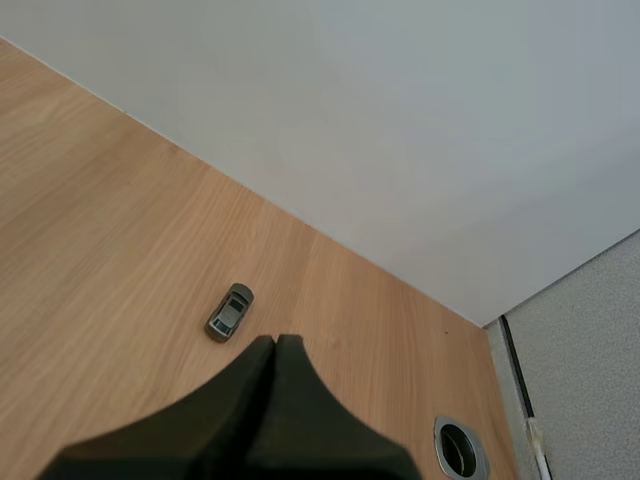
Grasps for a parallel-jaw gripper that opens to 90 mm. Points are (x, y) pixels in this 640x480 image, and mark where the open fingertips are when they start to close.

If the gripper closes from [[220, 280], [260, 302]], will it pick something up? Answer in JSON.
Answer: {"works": true}

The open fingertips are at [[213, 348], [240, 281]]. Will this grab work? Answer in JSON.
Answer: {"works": true}

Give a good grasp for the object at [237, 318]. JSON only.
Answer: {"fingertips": [[208, 299], [249, 326]]}

